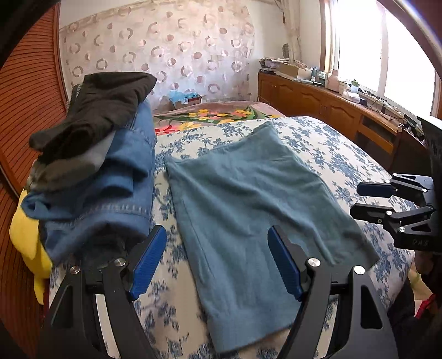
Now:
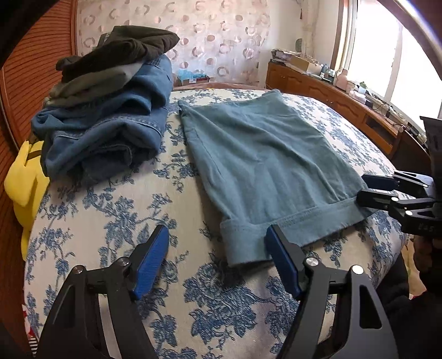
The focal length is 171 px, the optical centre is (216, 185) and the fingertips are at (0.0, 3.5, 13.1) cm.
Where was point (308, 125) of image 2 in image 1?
[306, 170]
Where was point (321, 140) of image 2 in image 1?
[320, 189]
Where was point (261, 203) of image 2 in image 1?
[252, 289]
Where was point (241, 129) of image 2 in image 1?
[231, 191]
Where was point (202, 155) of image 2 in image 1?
[192, 239]
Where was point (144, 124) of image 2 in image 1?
[128, 211]
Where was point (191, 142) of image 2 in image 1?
[180, 221]
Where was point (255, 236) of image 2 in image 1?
[246, 321]
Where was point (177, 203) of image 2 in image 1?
[174, 291]
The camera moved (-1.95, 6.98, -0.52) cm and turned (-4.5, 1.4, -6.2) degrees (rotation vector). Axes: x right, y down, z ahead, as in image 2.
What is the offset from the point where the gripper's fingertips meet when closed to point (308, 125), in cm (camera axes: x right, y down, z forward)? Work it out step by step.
Same point in image 1: (306, 170)
Lens distortion: too large to triangulate
Depth ≈ 23.1 cm
Right of the camera ≈ 14.7 cm
Down from the camera ≈ -9.5 cm
Offset = (right, down, depth) − fingertips = (14.7, -9.5, 23.1) − (0.0, 3.5, 13.1) = (14.7, -13.0, 10.0) cm
Between the fingers? no
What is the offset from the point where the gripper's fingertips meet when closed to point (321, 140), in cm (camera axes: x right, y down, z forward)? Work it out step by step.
Same point in image 1: (320, 189)
Lens distortion: too large to triangulate
Depth ≈ 20.9 cm
Right of the camera ≈ 15.4 cm
Down from the camera ≈ -6.5 cm
Offset = (right, down, depth) − fingertips = (15.4, -6.5, 20.9) − (0.0, 3.5, 13.1) = (15.4, -10.0, 7.8) cm
Between the fingers? no
